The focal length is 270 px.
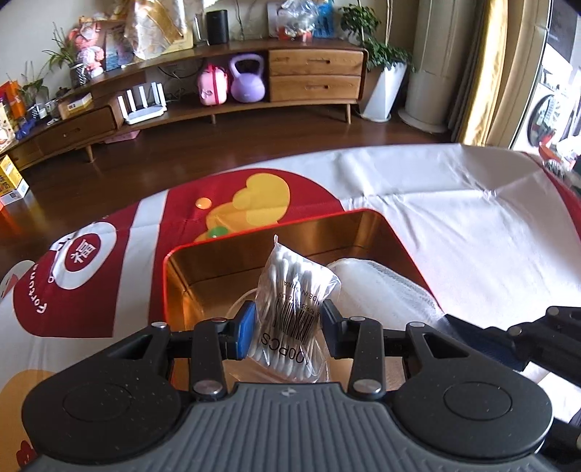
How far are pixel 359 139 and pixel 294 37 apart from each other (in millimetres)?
675

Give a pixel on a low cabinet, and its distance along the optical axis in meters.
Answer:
(316, 76), 1.212 meters

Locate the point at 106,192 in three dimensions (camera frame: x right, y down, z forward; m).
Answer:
(-0.898, -0.242, 1.117)

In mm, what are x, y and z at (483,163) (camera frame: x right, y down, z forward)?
(351, -139, 377)

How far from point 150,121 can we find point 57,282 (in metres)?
1.338

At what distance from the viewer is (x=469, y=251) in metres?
0.271

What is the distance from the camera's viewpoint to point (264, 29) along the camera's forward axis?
48.30 inches

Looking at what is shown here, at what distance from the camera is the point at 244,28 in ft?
3.962

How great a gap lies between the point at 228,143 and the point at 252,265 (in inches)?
49.02

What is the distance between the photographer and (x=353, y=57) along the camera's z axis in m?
1.145

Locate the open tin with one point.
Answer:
(254, 247)

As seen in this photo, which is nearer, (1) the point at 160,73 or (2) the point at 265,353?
(2) the point at 265,353

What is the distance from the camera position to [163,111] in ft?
4.238

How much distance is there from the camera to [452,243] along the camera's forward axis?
0.914 ft

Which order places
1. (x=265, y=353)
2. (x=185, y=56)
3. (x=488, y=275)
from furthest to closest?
(x=185, y=56), (x=488, y=275), (x=265, y=353)

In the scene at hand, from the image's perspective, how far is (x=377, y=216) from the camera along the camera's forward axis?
0.221 m

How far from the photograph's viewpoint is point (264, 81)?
1.233 metres

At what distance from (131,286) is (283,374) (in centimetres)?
19.0

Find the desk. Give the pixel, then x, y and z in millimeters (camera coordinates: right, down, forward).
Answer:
[435, 203], at (198, -51, 322)
